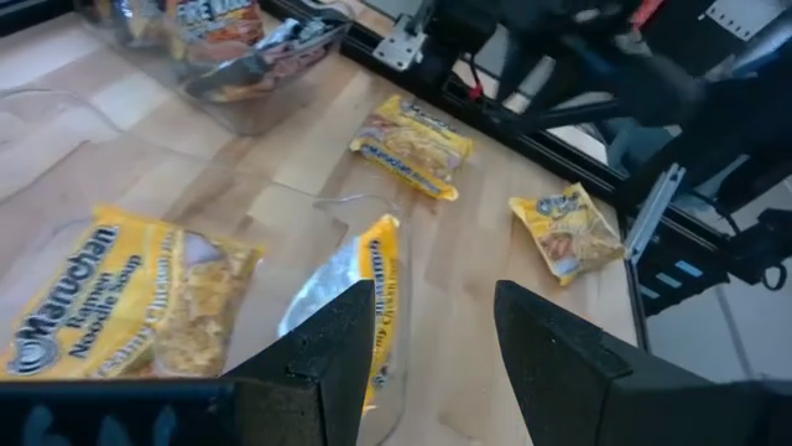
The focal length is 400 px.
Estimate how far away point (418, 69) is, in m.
0.576
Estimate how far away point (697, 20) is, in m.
3.730
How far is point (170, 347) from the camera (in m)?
0.244
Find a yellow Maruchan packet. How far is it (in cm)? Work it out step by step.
Location: (405, 140)
Edge pixels: (368, 118), (456, 170)
Apparent span = √((456 − 368)² + (170 − 118)²) = 102 px
True span ≈ 11.9 cm
Distance from the camera = focal length × true span ÷ apparent span = 400 × 11.9 ÷ 102 = 46.7 cm
